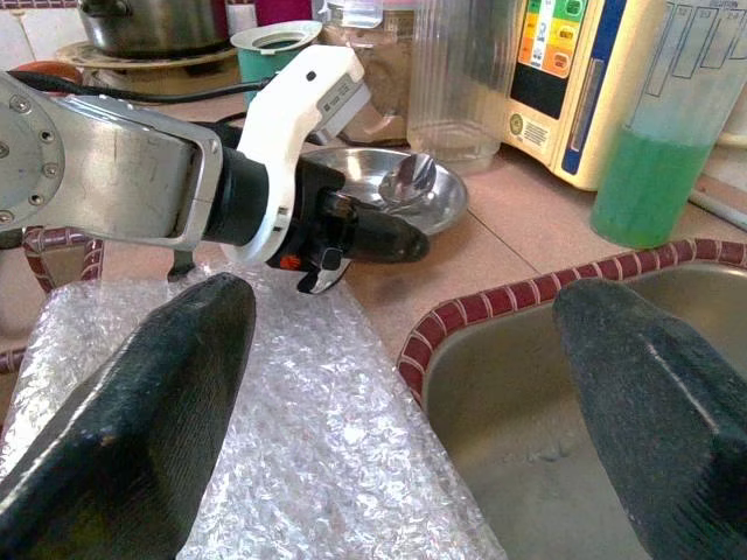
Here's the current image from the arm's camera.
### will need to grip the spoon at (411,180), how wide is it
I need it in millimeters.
Somewhere near 52 millimeters.

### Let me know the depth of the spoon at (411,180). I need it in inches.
I'd estimate 15 inches.

